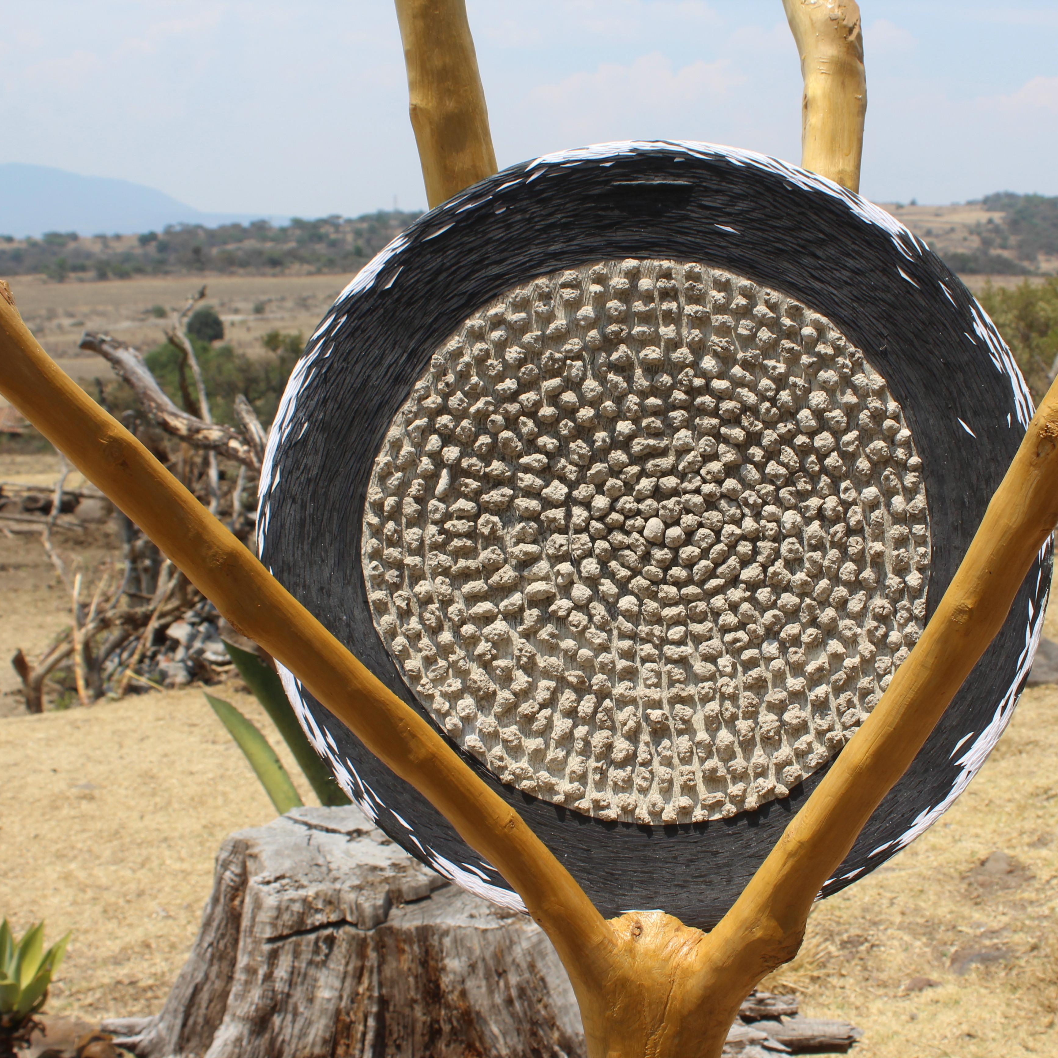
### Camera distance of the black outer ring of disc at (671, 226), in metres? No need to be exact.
about 1.43 metres

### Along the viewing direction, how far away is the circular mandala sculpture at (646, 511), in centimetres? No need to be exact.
about 146 centimetres

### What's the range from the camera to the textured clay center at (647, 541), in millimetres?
about 1465 millimetres

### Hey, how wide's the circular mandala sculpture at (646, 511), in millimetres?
about 828 millimetres

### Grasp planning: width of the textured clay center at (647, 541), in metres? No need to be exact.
about 0.62 metres

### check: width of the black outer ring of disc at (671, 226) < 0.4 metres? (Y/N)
N

